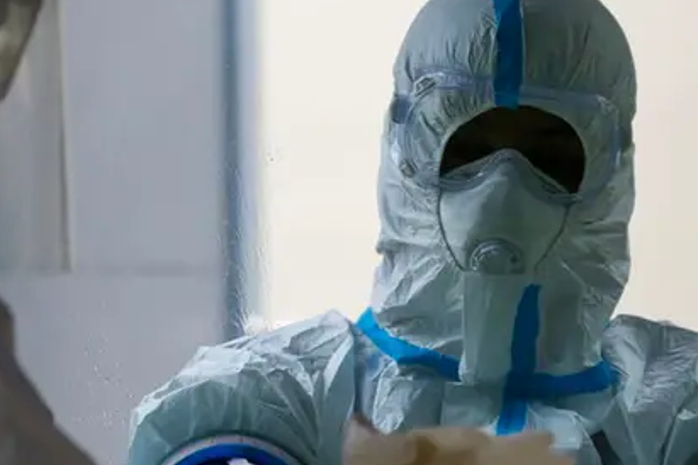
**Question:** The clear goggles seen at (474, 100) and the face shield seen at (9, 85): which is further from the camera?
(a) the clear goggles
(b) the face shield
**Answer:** (a)

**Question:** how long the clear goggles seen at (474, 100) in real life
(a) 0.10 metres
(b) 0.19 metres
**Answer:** (b)

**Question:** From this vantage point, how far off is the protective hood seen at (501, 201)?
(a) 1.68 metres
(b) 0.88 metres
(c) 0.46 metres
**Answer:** (a)

